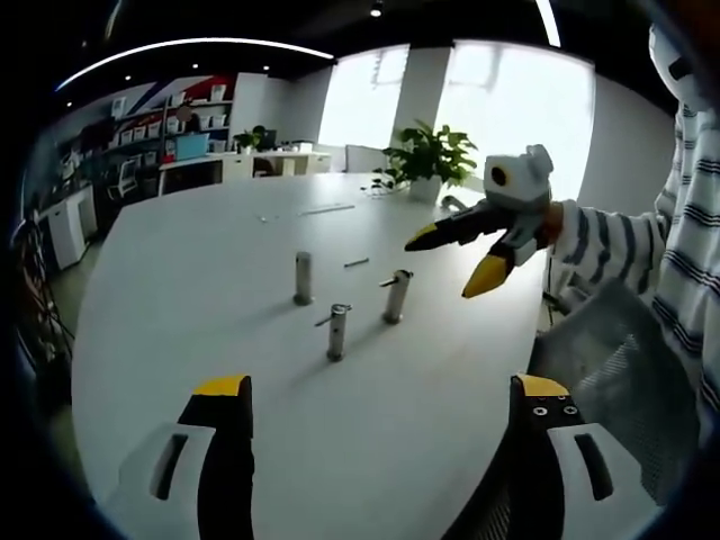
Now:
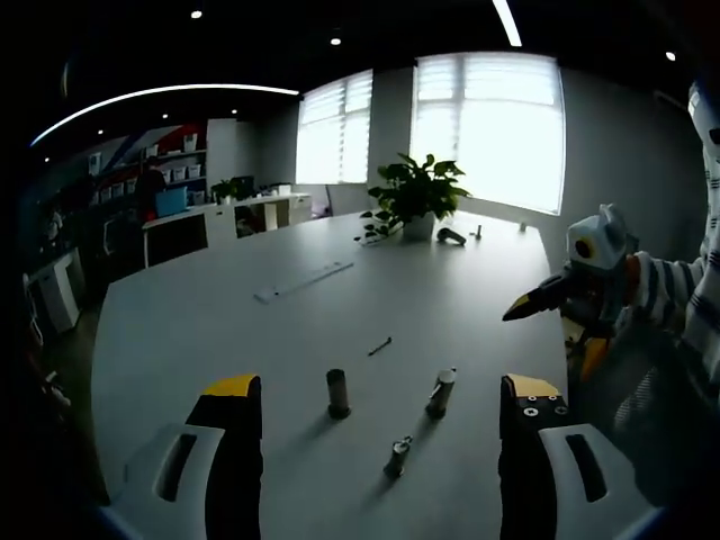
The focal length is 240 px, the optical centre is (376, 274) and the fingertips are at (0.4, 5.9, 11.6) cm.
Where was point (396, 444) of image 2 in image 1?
[336, 306]
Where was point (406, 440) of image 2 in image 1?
[346, 304]
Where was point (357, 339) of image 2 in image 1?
[338, 255]
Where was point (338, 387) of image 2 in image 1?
[301, 264]
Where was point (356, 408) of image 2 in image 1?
[317, 300]
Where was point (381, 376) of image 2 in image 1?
[351, 283]
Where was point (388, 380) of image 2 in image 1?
[355, 287]
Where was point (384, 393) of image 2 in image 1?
[347, 294]
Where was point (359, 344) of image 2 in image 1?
[338, 259]
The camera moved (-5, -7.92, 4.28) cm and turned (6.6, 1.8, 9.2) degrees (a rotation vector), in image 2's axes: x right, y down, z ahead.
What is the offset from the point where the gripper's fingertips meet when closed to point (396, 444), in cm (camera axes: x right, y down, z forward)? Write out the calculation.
Same point in image 1: (336, 306)
Lens distortion: too large to triangulate
Estimated depth ≈ 15.4 cm
Right of the camera ≈ 1.5 cm
Down from the camera ≈ 13.5 cm
From the fingertips = (right, down, depth) − fingertips = (1.5, 13.5, 15.4) − (0.4, 5.9, 11.6) = (1.1, 7.6, 3.8) cm
Between the fingers? no
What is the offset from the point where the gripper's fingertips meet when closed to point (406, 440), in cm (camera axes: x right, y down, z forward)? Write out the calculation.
Same point in image 1: (346, 304)
Lens distortion: too large to triangulate
Estimated depth ≈ 16.0 cm
Right of the camera ≈ 2.4 cm
Down from the camera ≈ 13.5 cm
From the fingertips = (right, down, depth) − fingertips = (2.4, 13.5, 16.0) − (0.4, 5.9, 11.6) = (2.0, 7.6, 4.4) cm
Between the fingers? no
